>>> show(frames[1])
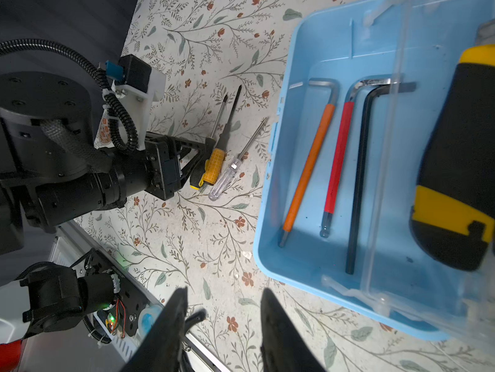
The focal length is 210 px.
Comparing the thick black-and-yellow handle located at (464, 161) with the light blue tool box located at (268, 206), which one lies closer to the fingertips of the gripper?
the light blue tool box
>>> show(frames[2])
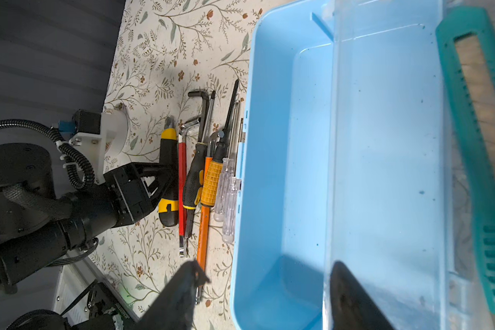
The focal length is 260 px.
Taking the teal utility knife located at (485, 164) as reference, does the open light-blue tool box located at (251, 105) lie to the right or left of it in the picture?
left
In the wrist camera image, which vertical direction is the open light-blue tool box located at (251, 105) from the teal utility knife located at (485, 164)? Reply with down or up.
up
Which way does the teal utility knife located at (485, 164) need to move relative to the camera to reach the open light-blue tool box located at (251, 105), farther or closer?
farther
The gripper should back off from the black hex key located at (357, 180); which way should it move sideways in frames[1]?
left
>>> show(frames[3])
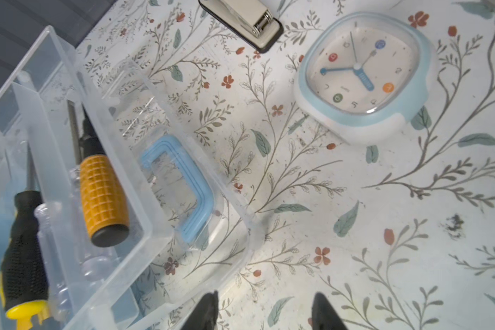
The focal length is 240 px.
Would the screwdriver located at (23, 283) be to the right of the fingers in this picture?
no
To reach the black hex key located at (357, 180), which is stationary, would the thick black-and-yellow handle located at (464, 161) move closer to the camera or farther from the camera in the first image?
farther
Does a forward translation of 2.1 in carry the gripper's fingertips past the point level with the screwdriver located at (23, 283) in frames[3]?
yes
